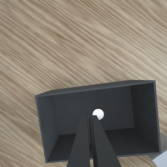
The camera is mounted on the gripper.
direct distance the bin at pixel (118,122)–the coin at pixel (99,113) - 4.2 cm
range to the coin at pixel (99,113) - 22.5 cm
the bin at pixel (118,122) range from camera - 22.7 cm
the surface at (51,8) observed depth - 22.2 cm
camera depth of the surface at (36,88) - 22.9 cm
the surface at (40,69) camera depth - 22.7 cm
